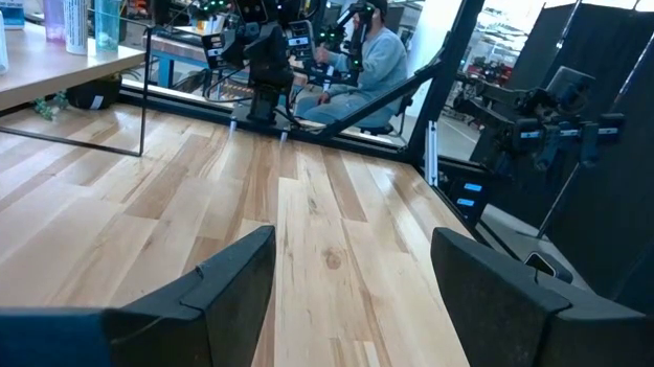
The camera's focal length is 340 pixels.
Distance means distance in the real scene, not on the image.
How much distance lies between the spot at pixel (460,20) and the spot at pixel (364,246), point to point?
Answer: 53.0 centimeters.
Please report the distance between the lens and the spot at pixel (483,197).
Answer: 85.4 centimeters.
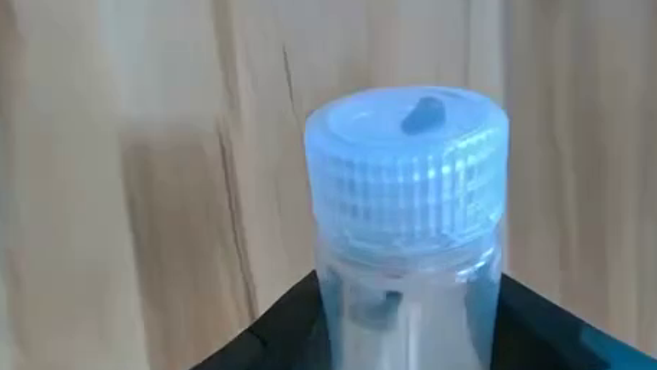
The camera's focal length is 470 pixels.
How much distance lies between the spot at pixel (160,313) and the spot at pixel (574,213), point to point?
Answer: 14.9 centimeters.
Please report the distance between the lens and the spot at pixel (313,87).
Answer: 15.6 centimeters.
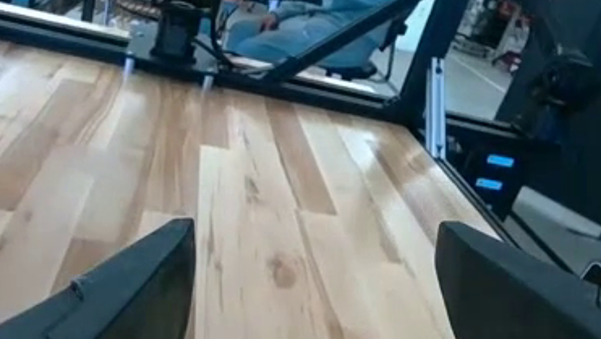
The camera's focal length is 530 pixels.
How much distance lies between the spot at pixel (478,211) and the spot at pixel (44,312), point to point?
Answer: 58.8 centimeters.
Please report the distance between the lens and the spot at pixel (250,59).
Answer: 79.3 centimeters.
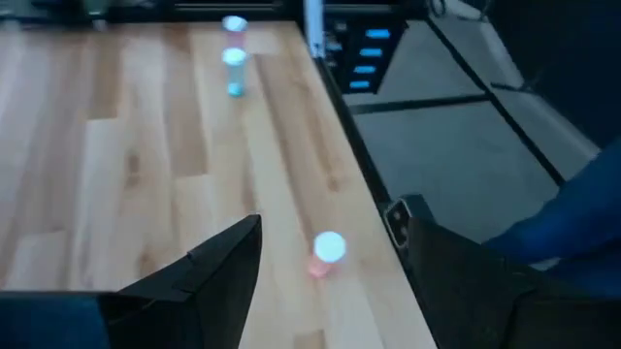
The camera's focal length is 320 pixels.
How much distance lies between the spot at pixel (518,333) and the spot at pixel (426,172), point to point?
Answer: 151.4 centimeters.
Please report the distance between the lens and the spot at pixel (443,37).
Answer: 223.7 centimeters.
